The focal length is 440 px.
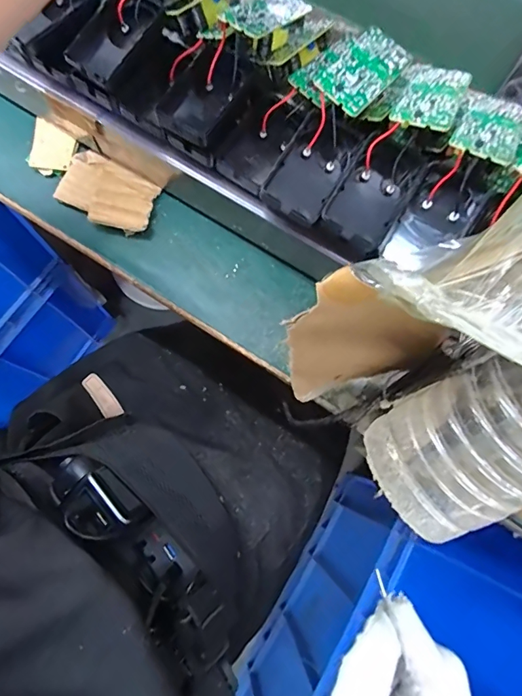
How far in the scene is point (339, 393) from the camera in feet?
1.153

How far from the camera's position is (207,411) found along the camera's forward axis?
0.533 meters

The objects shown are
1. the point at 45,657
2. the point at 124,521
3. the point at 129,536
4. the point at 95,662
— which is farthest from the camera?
the point at 129,536

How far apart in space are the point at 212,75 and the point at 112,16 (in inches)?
3.54

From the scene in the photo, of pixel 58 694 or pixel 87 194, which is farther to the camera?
pixel 87 194

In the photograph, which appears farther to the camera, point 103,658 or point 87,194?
point 87,194

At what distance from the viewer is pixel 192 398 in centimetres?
51.5

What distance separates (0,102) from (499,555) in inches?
26.47

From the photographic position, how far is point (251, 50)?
0.931ft

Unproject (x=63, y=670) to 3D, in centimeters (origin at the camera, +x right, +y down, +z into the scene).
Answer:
(-10.9, 17.5, 24.7)

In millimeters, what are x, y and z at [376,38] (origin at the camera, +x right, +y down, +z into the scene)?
(77, -207, 281)

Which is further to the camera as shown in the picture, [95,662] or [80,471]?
[80,471]

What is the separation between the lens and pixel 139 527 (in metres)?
0.407

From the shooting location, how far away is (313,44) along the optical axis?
0.304m

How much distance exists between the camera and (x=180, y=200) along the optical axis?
37.8cm

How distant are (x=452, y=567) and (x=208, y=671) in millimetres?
323

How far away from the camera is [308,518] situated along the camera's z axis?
0.553m

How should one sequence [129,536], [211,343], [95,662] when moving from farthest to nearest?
[211,343] > [129,536] > [95,662]

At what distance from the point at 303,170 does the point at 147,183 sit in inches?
5.66

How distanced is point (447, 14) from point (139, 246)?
1.119 ft

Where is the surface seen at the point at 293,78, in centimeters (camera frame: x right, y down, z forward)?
(2.3, -19.3, 30.0)

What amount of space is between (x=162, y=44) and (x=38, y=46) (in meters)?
0.091

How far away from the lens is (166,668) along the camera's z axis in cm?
36.7
